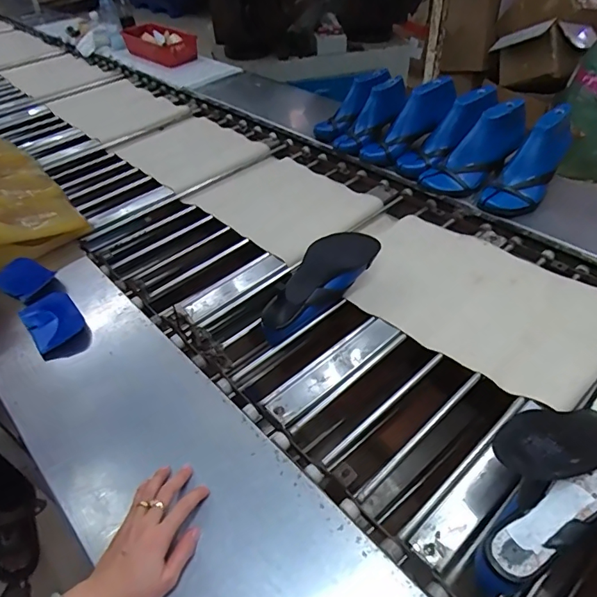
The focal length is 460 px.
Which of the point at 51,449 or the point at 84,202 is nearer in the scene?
the point at 51,449

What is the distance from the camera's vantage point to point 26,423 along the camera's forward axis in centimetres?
66.5

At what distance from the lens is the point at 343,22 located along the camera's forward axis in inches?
81.56

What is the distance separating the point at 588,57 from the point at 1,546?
10.035 feet

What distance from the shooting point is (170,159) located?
1.294 metres

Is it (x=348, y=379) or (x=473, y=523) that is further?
(x=348, y=379)

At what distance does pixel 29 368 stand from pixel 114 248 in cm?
33.8

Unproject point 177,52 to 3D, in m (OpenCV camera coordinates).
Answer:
(-0.487, -0.987, 1.828)

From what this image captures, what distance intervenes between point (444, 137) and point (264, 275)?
53.3 cm

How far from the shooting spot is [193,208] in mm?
1066

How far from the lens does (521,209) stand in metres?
0.925

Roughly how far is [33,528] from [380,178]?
1317 mm

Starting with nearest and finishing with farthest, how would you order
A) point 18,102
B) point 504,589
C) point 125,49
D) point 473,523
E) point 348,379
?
point 504,589
point 473,523
point 348,379
point 18,102
point 125,49

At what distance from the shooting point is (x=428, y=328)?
764 millimetres

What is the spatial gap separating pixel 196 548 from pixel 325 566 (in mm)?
144

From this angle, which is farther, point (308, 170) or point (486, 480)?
point (308, 170)

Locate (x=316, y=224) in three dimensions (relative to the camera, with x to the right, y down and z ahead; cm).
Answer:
(3.9, -16.3, 100.6)

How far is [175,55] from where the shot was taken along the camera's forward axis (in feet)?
6.107

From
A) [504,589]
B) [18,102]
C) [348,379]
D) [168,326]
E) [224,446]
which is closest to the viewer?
[504,589]

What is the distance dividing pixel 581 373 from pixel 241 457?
20.23 inches

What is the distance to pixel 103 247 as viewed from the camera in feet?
3.166

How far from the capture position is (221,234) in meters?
0.988

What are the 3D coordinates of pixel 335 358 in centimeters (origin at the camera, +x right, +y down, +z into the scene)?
(5.9, 9.5, 72.4)
